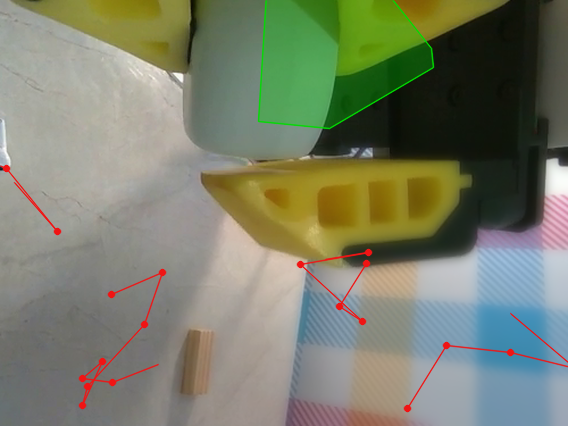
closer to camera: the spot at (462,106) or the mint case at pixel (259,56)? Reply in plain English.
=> In the depth comparison of the spot at (462,106) and the mint case at pixel (259,56), the closer one is the mint case at pixel (259,56).
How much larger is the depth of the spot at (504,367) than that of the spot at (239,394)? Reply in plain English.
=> With the spot at (239,394) set to zero depth, the spot at (504,367) sits at 10.2 cm.
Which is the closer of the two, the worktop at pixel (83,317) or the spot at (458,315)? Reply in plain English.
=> Checking the worktop at pixel (83,317) against the spot at (458,315), the one with less depth is the worktop at pixel (83,317).
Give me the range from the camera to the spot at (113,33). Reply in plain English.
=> The spot at (113,33) is at a depth of 7.2 cm.
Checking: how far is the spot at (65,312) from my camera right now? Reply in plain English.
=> The spot at (65,312) lies at roughly 30.0 cm from the camera.
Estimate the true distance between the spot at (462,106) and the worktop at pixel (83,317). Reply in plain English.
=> The distance from the spot at (462,106) to the worktop at pixel (83,317) is 28.7 cm.
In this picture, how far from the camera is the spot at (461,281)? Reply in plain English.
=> The spot at (461,281) has a depth from the camera of 68.2 cm.
